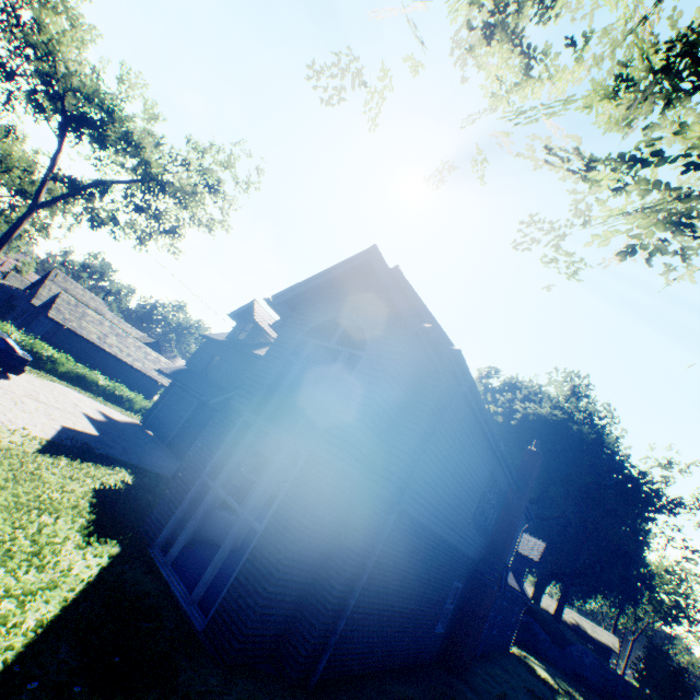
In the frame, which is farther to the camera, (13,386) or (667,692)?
(667,692)

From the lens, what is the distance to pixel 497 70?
10.4ft

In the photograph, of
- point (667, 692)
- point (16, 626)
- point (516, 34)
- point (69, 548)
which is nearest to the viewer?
point (516, 34)

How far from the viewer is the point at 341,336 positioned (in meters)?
10.1

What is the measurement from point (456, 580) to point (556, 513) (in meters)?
47.7

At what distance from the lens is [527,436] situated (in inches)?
1826

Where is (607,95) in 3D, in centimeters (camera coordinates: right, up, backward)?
(209, 207, -285)

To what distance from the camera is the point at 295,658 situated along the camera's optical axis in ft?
20.5

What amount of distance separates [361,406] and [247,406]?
335 cm

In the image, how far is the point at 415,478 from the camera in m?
8.06

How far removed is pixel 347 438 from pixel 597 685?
39458 mm

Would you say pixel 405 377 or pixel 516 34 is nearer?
pixel 516 34

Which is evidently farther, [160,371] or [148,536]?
[160,371]

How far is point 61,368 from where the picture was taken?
85.0ft

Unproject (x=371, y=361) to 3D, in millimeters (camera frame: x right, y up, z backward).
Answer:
(480, -259, -7879)

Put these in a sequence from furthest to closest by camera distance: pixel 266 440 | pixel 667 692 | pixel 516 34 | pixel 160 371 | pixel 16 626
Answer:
1. pixel 667 692
2. pixel 160 371
3. pixel 266 440
4. pixel 16 626
5. pixel 516 34

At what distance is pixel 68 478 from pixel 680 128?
13362mm

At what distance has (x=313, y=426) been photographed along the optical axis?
1251cm

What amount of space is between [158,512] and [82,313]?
29.5 m

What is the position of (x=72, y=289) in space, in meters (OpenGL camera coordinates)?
(-30.92, 6.77, -39.03)

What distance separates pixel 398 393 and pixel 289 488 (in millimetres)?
3040

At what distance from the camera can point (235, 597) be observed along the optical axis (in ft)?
20.3

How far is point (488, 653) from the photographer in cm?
1864
